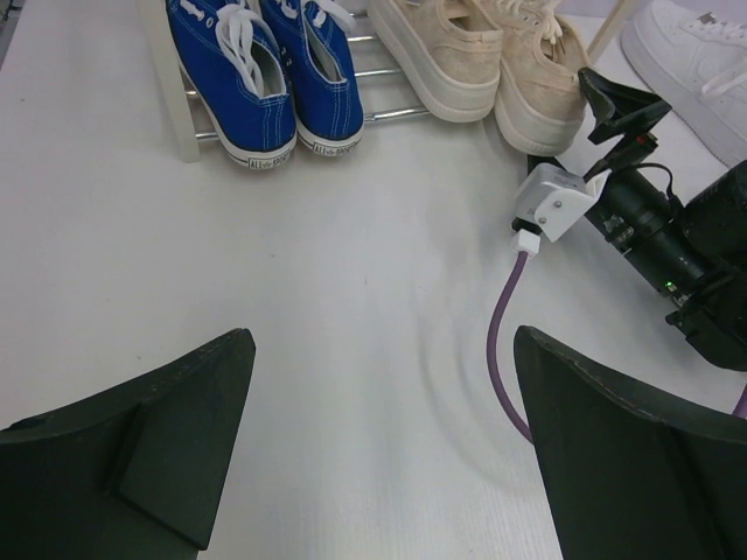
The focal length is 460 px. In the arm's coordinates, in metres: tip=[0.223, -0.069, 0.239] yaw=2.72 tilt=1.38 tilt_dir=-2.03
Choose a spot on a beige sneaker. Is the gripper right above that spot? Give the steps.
Beige sneaker: at (445, 43)
Where the gripper would land: (336, 449)
Gap right in the picture ≈ 0.078 m
Gap up in the picture ≈ 0.352 m
Picture right, in the arm's axes = (cos(yaw), sin(yaw)) = (cos(2.72), sin(2.72)) = (-0.912, 0.409)
Picture up, in the arm's axes = (-sin(yaw), cos(yaw)) = (-0.409, -0.912)
Move = gap right × picture right + gap up × picture up = 0.078 × (-0.912, 0.409) + 0.352 × (-0.409, -0.912) = (-0.215, -0.289) m
Goal = tip + move = (0.223, -0.069) + (-0.215, -0.289) = (0.008, -0.358) m
Distance to move = √((-0.215)² + (-0.289)²) = 0.360 m
Lined up (within 0.02 m)? 0.360 ≥ 0.02, so no
